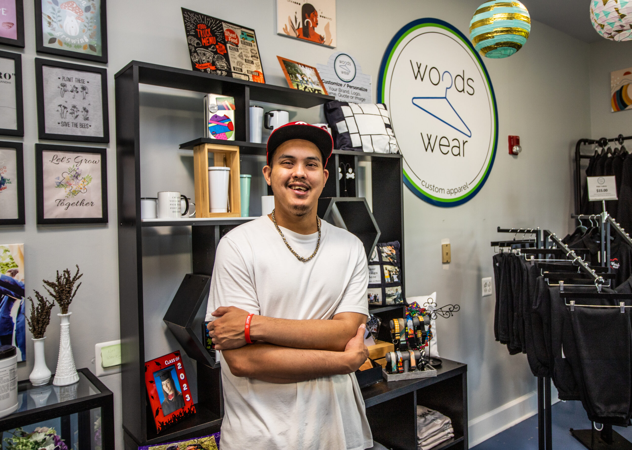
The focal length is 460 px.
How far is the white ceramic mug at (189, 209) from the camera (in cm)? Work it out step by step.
Opposite edges: (184, 195), (184, 217)
Real size: about 8.1 cm
Apparent size = 217 - 195 = 22 px
Distance from the camera = focal length * real size / apparent size = 460 * 8.1 / 22 = 169.4 cm
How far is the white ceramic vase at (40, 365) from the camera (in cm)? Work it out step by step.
Opposite edges: (35, 338), (41, 385)
Real size: about 14.9 cm
Apparent size = sqrt((41 - 35)^2 + (385 - 338)^2) = 47 px
Distance from the camera = focal length * real size / apparent size = 460 * 14.9 / 47 = 145.8 cm
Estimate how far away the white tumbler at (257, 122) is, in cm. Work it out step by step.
Opposite edges: (256, 106), (256, 143)
Real size: about 14.7 cm
Apparent size = 143 - 106 = 37 px
Distance from the camera = focal length * real size / apparent size = 460 * 14.7 / 37 = 182.8 cm
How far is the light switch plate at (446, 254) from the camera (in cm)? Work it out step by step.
Opposite edges: (446, 243), (446, 263)
Real size: about 13.0 cm
Apparent size = 263 - 243 = 20 px
Distance from the camera = focal length * real size / apparent size = 460 * 13.0 / 20 = 299.0 cm
